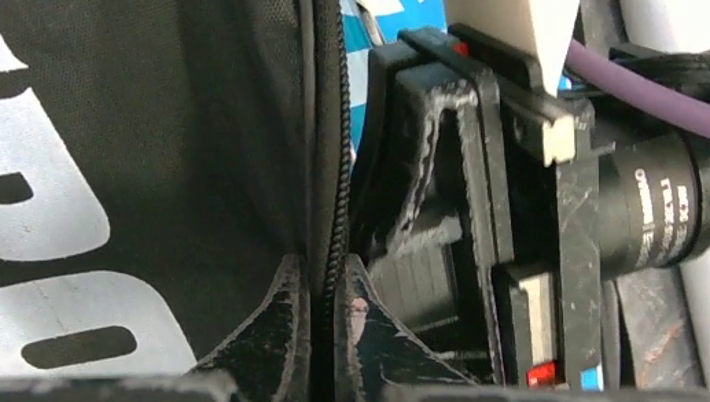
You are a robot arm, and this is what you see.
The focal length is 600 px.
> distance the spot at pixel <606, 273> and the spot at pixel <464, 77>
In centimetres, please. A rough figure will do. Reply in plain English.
Around 7 cm.
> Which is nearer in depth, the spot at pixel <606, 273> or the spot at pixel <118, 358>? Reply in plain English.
The spot at pixel <606, 273> is nearer.
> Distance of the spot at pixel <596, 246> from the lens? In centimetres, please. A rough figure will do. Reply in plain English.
14 cm, roughly.
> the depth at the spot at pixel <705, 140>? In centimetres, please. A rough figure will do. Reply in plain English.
Close to 15 cm.
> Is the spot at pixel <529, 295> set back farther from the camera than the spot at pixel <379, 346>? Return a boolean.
true
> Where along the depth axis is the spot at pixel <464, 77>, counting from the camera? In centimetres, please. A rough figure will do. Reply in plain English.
Maybe 13 cm.
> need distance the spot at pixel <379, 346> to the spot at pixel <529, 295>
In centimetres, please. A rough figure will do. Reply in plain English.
Straight line: 7 cm.
